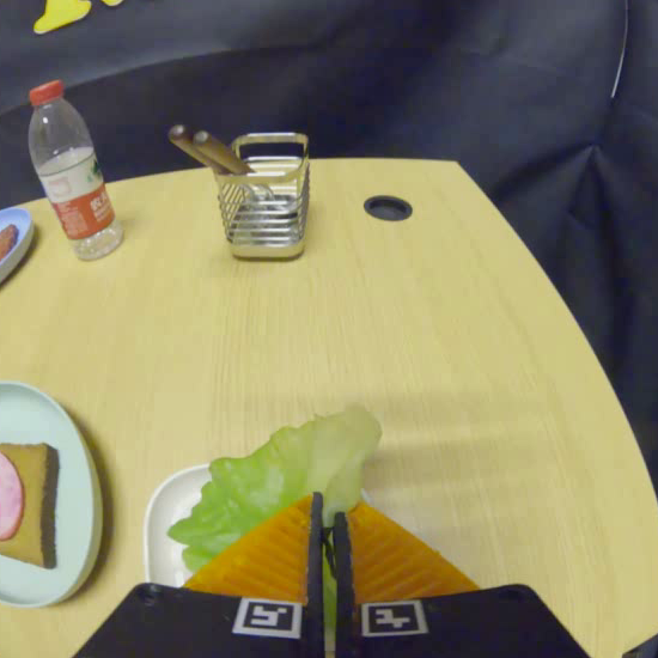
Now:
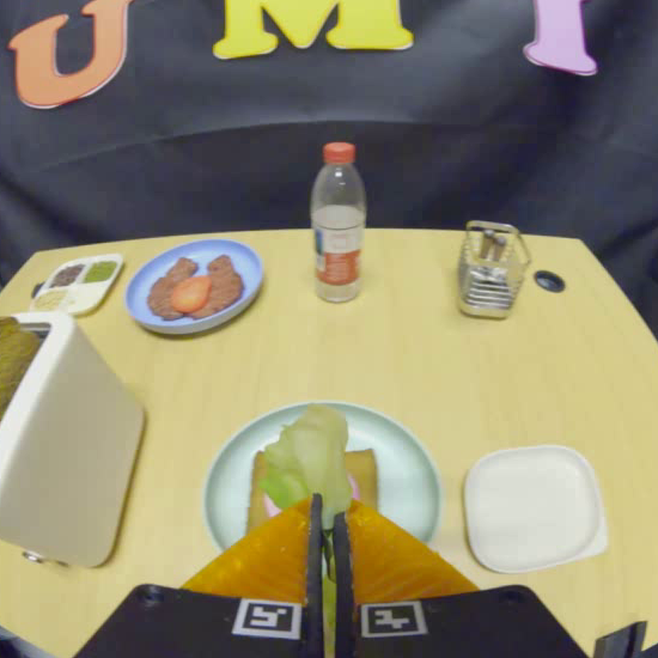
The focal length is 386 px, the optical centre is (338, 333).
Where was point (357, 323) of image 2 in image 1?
[105, 281]
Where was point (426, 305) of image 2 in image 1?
[187, 252]
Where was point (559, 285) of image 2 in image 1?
[404, 213]
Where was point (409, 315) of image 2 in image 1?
[160, 266]
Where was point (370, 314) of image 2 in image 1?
[121, 268]
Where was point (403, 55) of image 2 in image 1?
out of view
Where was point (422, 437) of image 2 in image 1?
[106, 435]
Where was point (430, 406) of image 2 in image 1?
[130, 390]
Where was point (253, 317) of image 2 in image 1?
[14, 286]
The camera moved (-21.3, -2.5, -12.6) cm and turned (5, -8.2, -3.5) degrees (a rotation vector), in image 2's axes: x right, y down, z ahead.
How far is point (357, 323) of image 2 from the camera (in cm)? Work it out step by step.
Same point in image 1: (105, 281)
Lens distortion: too large to triangulate
Estimated depth ≈ 49.0 cm
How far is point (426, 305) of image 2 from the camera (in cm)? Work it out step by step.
Same point in image 1: (187, 252)
Lens distortion: too large to triangulate
Estimated depth ≈ 51.3 cm
